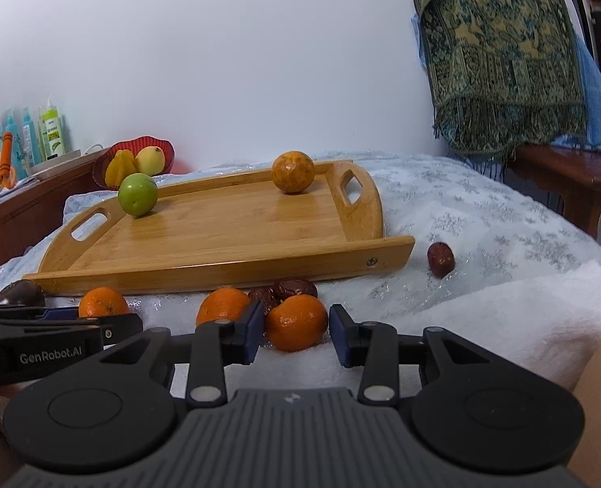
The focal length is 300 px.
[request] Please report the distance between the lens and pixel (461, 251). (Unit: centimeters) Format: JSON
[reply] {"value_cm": 22.7}
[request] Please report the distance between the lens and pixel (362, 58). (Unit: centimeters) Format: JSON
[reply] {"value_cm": 65.7}
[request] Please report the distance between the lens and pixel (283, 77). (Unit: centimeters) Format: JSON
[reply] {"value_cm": 68.6}
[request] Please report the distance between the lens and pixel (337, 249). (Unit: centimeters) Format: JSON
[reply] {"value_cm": 20.0}
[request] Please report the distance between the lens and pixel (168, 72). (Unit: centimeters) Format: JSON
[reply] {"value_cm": 66.6}
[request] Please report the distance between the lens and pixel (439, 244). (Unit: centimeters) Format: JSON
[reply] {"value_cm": 21.1}
